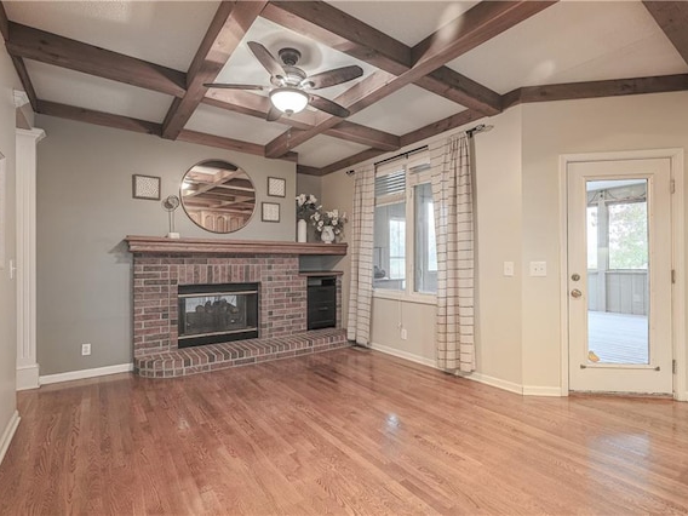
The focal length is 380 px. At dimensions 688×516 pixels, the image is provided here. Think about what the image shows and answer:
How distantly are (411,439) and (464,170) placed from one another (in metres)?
2.49

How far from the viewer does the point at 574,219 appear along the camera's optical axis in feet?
10.7

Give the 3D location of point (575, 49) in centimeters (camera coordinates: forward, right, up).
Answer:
(265, 165, 148)

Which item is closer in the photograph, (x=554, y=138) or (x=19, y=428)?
(x=19, y=428)

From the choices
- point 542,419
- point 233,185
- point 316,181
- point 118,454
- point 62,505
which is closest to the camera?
point 62,505

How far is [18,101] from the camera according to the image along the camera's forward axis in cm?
273

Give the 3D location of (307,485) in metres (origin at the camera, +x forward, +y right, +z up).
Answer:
(2.00, -0.19, -1.20)

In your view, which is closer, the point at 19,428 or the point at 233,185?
the point at 19,428

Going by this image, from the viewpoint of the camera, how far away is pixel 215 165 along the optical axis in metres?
4.71

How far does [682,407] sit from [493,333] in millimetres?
1467

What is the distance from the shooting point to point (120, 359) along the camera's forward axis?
4.04 metres

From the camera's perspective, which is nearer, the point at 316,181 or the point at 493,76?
the point at 493,76

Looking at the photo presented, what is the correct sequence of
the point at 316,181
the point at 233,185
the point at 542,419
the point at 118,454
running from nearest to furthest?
the point at 118,454, the point at 542,419, the point at 233,185, the point at 316,181

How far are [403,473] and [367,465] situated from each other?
0.21m

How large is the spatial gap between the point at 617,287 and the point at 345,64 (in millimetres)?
2950

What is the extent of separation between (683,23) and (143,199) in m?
4.73

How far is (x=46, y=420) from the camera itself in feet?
9.29

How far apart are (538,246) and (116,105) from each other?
4208 mm

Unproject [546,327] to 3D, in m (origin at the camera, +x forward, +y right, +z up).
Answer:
(3.28, 1.78, -0.61)

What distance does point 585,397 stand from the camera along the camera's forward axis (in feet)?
10.4

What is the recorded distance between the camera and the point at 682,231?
9.93ft

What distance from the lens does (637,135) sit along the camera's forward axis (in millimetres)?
3108

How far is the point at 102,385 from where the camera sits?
3.62 meters
